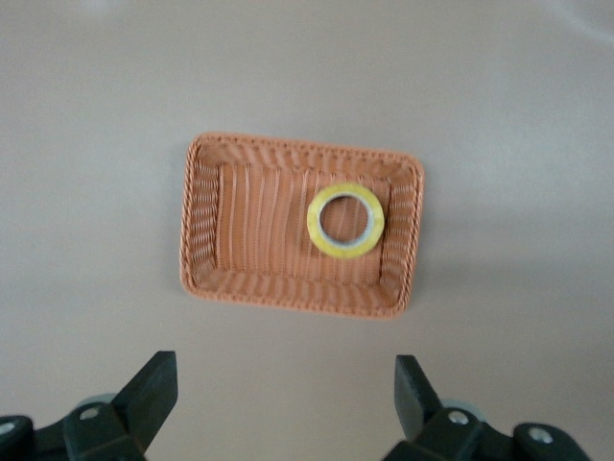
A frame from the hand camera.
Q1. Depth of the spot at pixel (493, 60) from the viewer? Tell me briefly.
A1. Somewhere near 57.1 centimeters.

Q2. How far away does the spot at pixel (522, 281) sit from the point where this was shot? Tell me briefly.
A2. Looks like 60.9 centimeters.

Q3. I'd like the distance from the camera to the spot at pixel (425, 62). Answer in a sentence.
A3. It's roughly 57.3 centimeters from the lens.

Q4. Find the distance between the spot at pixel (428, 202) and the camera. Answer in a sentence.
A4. I'd say 59.7 centimeters.

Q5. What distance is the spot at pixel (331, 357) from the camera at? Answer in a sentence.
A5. Its depth is about 62.8 centimeters.

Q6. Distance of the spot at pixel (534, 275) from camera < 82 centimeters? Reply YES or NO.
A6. YES.

